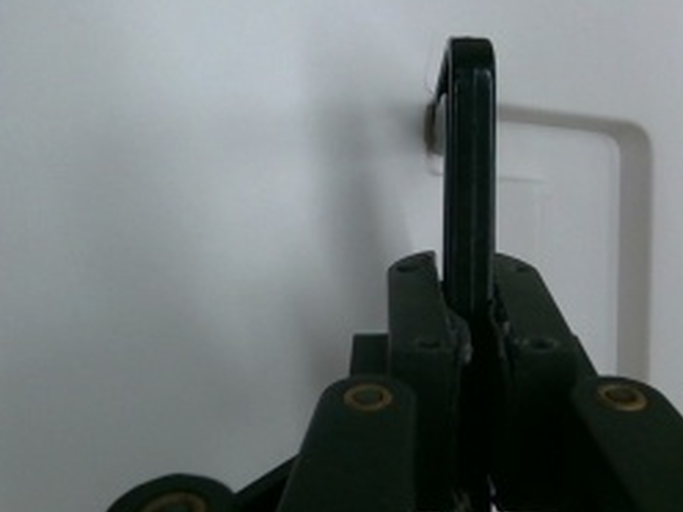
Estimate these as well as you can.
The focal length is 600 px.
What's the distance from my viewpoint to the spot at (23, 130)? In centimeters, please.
16.2
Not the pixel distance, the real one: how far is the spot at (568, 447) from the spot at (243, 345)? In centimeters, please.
12.0
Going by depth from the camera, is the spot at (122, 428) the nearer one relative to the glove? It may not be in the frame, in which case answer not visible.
not visible
